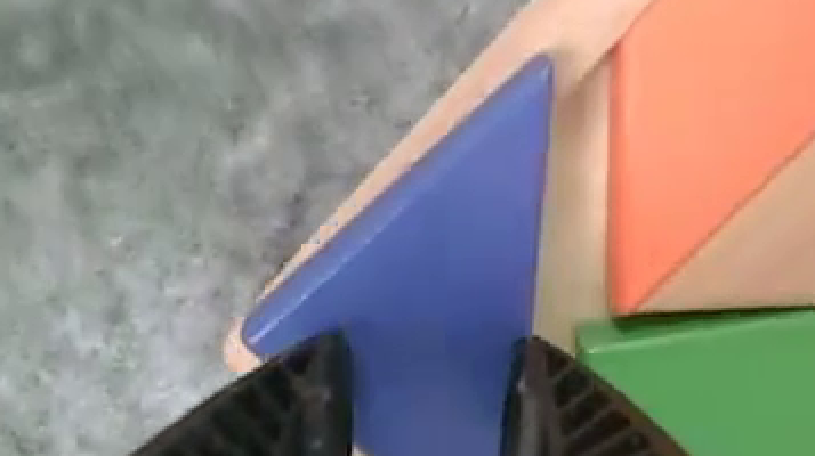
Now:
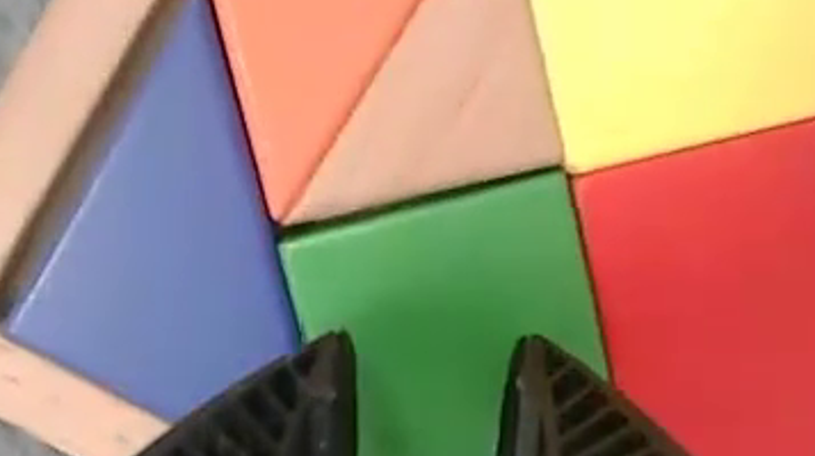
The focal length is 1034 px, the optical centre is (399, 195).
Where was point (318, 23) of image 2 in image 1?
[718, 141]
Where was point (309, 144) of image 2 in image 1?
[674, 250]
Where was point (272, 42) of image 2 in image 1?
[670, 150]
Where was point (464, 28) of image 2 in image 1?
out of view
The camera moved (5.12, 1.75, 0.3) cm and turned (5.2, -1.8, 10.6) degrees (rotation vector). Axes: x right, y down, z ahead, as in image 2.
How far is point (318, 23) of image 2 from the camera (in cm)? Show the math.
Same point in image 1: (718, 141)
Lens distortion: small
With the camera's turn undone = (718, 141) rotated by (-5.2, 1.8, -10.6) degrees = (746, 173)
Shift in x = 746 − 318 = 428 px
Pixels from centre = 746 − 399 = 347 px
Depth = (focal length × move right − pixels from centre × move ahead) ÷ shift = (1034 × 5.12 − 347 × 0.3) ÷ 428 = (5294.08 − 104.1) ÷ 428 = 5189.98 ÷ 428 = 12.1 cm
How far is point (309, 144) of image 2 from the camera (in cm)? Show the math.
Same point in image 1: (674, 250)
Lens distortion: small
With the camera's turn undone = (674, 250) rotated by (-5.2, 1.8, -10.6) degrees = (725, 290)
Shift in x = 725 − 309 = 416 px
Pixels from centre = 725 − 399 = 326 px
Depth = (focal length × move right − pixels from centre × move ahead) ÷ shift = (1034 × 5.12 − 326 × 0.3) ÷ 416 = (5294.08 − 97.8) ÷ 416 = 5196.28 ÷ 416 = 12.5 cm
